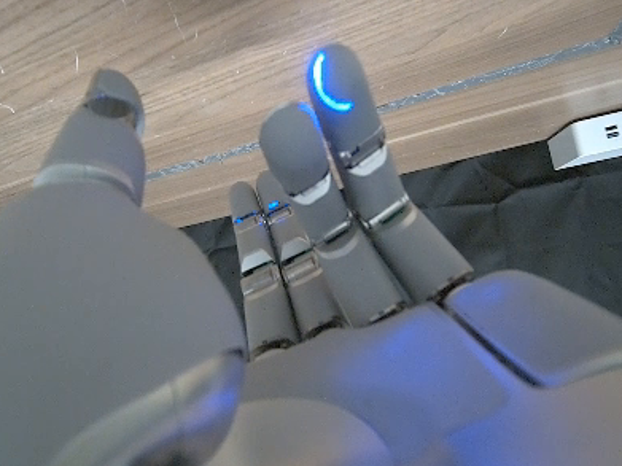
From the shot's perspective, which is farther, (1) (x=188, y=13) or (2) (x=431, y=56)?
(2) (x=431, y=56)

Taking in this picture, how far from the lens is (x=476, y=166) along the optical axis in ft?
2.015

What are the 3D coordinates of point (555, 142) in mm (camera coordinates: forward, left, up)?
(541, -346, 118)

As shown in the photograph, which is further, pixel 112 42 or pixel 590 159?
pixel 590 159

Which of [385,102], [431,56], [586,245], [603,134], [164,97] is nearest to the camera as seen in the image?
[164,97]

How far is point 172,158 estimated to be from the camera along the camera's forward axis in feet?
1.167

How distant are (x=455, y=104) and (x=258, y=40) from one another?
9.26 inches

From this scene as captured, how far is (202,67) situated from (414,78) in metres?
0.175

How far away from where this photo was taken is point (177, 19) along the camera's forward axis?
0.189 meters

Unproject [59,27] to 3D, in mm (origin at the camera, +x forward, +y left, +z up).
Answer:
(174, 130, 97)

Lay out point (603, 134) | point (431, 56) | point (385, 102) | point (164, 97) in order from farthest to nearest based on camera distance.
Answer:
point (603, 134), point (385, 102), point (431, 56), point (164, 97)

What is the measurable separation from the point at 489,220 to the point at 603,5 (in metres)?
0.369

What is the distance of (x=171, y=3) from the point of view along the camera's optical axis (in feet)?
0.583

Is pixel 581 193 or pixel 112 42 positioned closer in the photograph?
pixel 112 42

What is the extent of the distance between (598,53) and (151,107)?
0.378 m

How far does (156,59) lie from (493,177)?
1.814 ft

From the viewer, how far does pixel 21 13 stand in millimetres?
161

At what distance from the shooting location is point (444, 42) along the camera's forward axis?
26.5 centimetres

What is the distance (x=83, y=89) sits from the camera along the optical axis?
0.223 metres

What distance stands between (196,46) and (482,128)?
375mm

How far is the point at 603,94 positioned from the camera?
16.92 inches

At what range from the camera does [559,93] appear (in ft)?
1.313

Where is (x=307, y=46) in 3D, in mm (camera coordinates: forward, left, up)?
(235, 3, 112)
